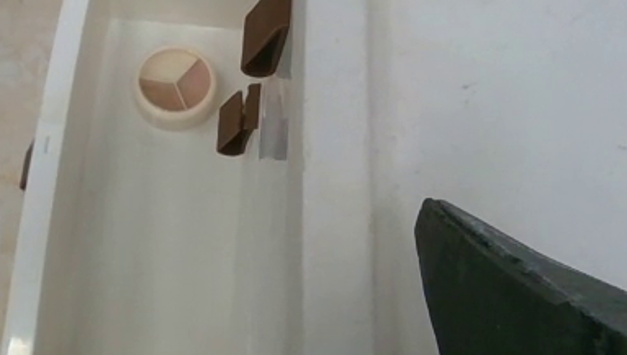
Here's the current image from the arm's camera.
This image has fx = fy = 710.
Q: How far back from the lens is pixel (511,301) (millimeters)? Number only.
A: 110
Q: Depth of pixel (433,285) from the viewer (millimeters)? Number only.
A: 145
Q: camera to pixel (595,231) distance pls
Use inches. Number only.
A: 7
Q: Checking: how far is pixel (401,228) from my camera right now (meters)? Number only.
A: 0.17
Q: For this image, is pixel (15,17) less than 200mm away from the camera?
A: no
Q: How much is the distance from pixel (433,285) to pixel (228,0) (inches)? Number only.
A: 12
